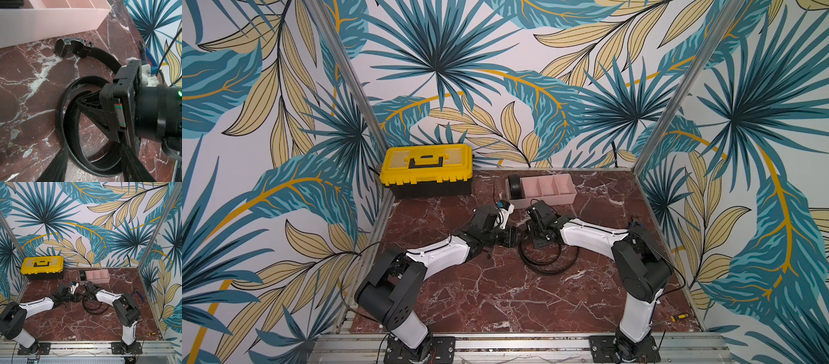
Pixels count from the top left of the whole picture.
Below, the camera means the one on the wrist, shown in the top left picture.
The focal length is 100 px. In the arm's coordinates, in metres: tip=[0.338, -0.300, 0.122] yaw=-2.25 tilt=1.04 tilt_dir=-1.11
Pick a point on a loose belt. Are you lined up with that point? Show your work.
Loose belt: at (70, 125)
Where the gripper would land if lowered vertically: (59, 144)
Offset right in the image: about 0.009 m
Offset up in the image: about 0.028 m
Image right, in the arm's axes = (cos(yaw), sin(yaw)) = (cos(-2.25), sin(-2.25)) = (-0.628, -0.778)
Image up, in the arm's axes = (-sin(yaw), cos(yaw)) = (0.778, -0.628)
Move = offset right * image right + offset up * image up = 0.009 * (-0.628, -0.778) + 0.028 * (0.778, -0.628) = (0.016, -0.025) m
Target = tip + move = (0.338, -0.300) + (0.016, -0.025) = (0.354, -0.325) m
Distance to move = sqrt(0.016^2 + (-0.025)^2) = 0.030 m
Lined up (within 0.02 m)? 0.030 >= 0.02, so no
